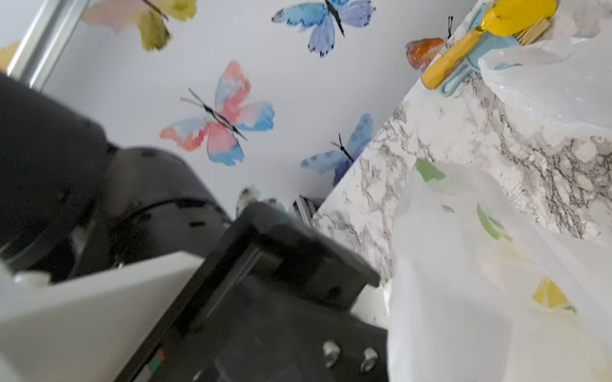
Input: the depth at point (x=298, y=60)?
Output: 65.6 cm.
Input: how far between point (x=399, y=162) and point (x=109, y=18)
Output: 38.4 cm.
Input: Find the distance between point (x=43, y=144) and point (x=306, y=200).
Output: 65.7 cm.
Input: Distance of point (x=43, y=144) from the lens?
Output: 14.7 cm.
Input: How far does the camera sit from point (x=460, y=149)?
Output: 52.3 cm.
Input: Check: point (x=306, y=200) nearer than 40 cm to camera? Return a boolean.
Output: False
